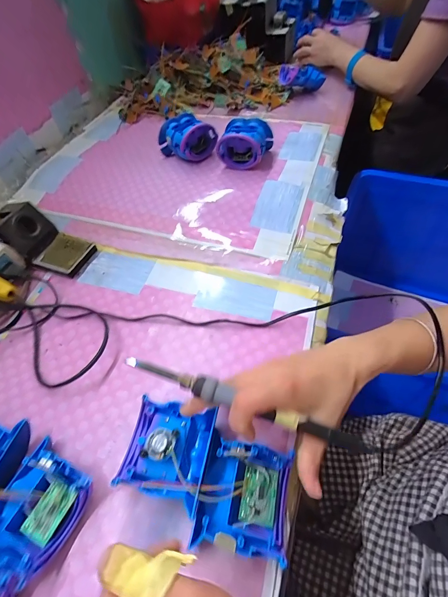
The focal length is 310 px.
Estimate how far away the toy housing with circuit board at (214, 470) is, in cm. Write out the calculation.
Opposite edges: (111, 480), (287, 515)
Real size ≈ 16.6 cm
Size in the image = √((287 − 111)² + (515 − 480)²) = 179 px
Depth = focal length × real size / size in the image = 310 × 16.6 / 179 = 28.7 cm
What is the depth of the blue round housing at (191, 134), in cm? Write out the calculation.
Opposite edges: (158, 137), (218, 137)
Real size ≈ 11.7 cm
Size in the image = 218 − 158 = 60 px
Depth = focal length × real size / size in the image = 310 × 11.7 / 60 = 60.5 cm
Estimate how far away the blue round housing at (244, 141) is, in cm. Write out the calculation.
Opposite edges: (216, 144), (273, 143)
Real size ≈ 10.5 cm
Size in the image = √((273 − 216)² + (144 − 143)²) = 57 px
Depth = focal length × real size / size in the image = 310 × 10.5 / 57 = 57.1 cm
